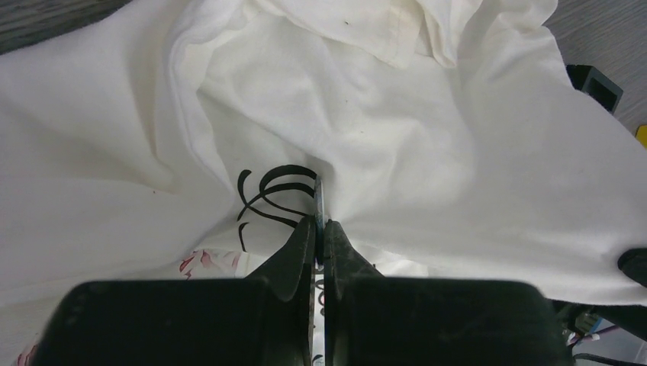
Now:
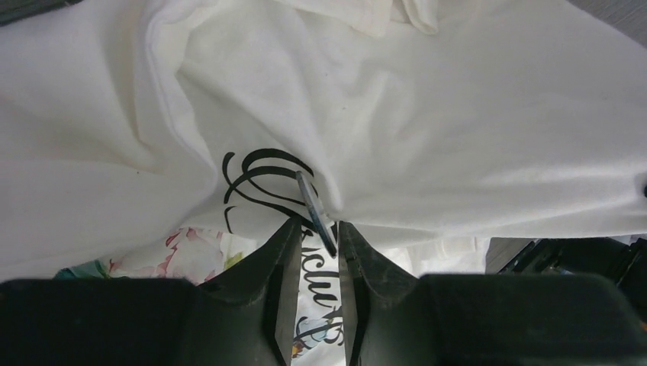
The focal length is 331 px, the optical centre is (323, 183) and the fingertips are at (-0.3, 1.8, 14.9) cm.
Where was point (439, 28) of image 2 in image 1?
[458, 64]
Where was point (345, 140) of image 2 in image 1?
[360, 162]
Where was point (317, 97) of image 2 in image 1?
[335, 121]
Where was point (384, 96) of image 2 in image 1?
[402, 127]
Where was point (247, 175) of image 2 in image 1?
[263, 193]
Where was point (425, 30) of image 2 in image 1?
[445, 63]
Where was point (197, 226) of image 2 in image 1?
[211, 249]
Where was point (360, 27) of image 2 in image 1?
[384, 57]
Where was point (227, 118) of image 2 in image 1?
[246, 137]
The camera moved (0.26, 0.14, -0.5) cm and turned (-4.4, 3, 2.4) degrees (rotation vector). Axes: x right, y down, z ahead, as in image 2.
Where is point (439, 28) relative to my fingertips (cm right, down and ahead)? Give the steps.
Match in image 1: (458, 64)
Lens distortion: small
Without the rotation = (458, 64) rotated by (4.4, -3, -2.4) degrees = (436, 32)
Shift in y = 32 - 28 = 4 px, too small to triangulate
Depth ≈ 17.8 cm
Right of the camera = (x - centre x) × depth / focal length = (439 - 323) × 17.8 / 331 = 6.2 cm
Down from the camera = (y - centre y) × depth / focal length = (28 - 183) × 17.8 / 331 = -8.3 cm
From the fingertips = (right, down, depth) - fingertips = (6.2, -8.3, 17.8) - (-0.3, 1.8, 14.9) = (6.5, -10.1, 2.9) cm
Between the fingers? no
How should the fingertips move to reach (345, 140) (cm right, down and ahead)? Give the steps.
Match in image 1: (360, 162)
Lens distortion: small
Without the rotation = (360, 162) rotated by (4.4, -3, -2.4) degrees = (341, 135)
Shift in y = 135 - 140 = -5 px, too small to triangulate
Depth ≈ 15.5 cm
Right of the camera = (x - centre x) × depth / focal length = (345 - 323) × 15.5 / 331 = 1.0 cm
Down from the camera = (y - centre y) × depth / focal length = (140 - 183) × 15.5 / 331 = -2.0 cm
From the fingertips = (right, down, depth) - fingertips = (1.0, -2.0, 15.5) - (-0.3, 1.8, 14.9) = (1.3, -3.8, 0.6) cm
Between the fingers? no
